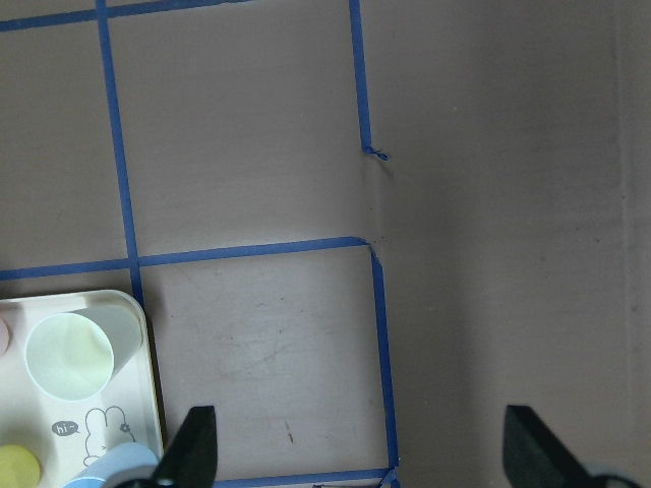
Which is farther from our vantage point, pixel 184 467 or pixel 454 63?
pixel 454 63

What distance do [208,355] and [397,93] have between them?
316 millimetres

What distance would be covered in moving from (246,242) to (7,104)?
0.269 metres

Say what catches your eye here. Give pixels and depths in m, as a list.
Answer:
- pale green cup (70, 355): 0.462 m

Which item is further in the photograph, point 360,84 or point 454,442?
point 454,442

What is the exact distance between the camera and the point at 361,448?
1.564 feet

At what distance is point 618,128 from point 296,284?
0.338m

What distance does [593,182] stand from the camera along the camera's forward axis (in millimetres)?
445

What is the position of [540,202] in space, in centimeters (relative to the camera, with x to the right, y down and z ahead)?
(20.2, -4.1, 44.9)

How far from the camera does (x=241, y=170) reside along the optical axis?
45.6cm

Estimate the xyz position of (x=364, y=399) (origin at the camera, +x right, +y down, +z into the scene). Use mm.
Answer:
(37, 153, 472)

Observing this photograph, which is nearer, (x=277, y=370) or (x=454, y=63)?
(x=454, y=63)

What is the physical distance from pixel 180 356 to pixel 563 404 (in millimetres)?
384

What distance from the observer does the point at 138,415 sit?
482mm

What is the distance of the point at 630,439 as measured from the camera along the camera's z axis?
0.466 metres

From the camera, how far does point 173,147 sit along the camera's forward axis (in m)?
0.456

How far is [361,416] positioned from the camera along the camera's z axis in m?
0.474

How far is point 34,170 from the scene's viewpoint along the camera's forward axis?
18.22 inches
